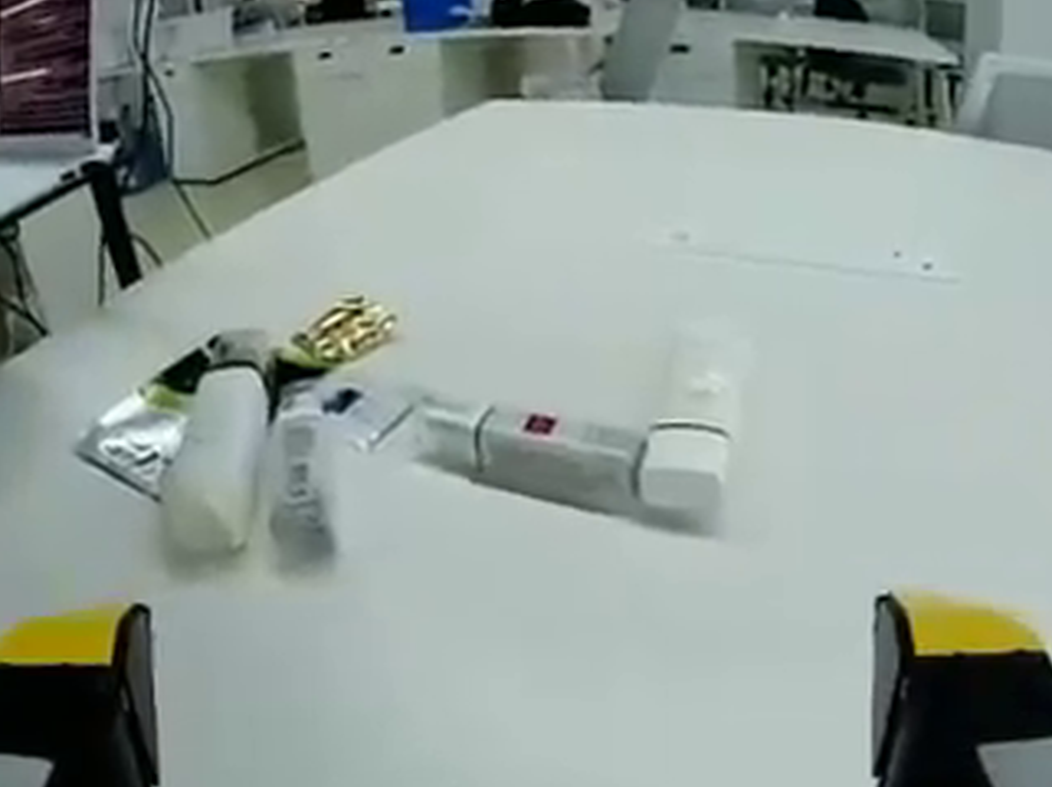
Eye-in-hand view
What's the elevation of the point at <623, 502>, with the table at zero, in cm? 0.0 cm
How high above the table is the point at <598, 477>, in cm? 1.6 cm
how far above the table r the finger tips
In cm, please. 13.7 cm
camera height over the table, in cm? 24.6 cm
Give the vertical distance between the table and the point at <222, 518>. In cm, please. 2.0 cm
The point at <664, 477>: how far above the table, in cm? 2.4 cm
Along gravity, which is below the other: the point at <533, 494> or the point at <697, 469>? the point at <533, 494>
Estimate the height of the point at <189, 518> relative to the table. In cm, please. 2.3 cm
